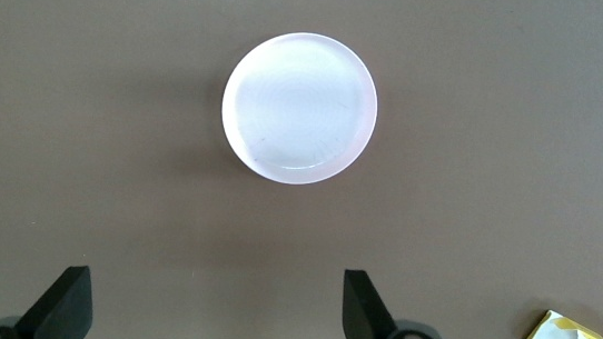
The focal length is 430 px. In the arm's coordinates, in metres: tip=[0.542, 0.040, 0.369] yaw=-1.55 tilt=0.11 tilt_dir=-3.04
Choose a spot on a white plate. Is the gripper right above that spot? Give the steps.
White plate: pixel (299, 103)
Spot straight below the gripper: (234, 104)
Offset right in the image ≈ 0.079 m
Offset up in the image ≈ -0.001 m
Image right, in the arm's axes = (cos(yaw), sin(yaw)) = (cos(-1.55), sin(-1.55)) = (0.021, -1.000)
Image up, in the arm's axes = (-sin(yaw), cos(yaw)) = (1.000, 0.021)
Move = offset right × image right + offset up × image up = 0.079 × (0.021, -1.000) + (-0.001) × (1.000, 0.021) = (0.001, -0.079) m
New position = tip + move = (0.542, 0.040) + (0.001, -0.079) = (0.543, -0.039) m
Length of the move = √(0.001² + (-0.079)²) = 0.079 m
Lined up (within 0.02 m)? 0.079 ≥ 0.02, so no
